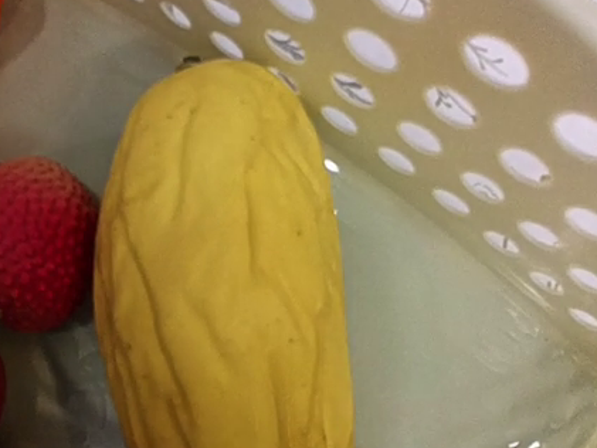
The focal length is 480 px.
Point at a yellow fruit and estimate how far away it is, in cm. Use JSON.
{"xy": [219, 277], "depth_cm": 7.2}
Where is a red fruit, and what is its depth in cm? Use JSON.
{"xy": [17, 236], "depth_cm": 8.9}
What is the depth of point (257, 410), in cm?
7.0
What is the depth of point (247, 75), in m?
0.085
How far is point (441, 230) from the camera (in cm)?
11.4
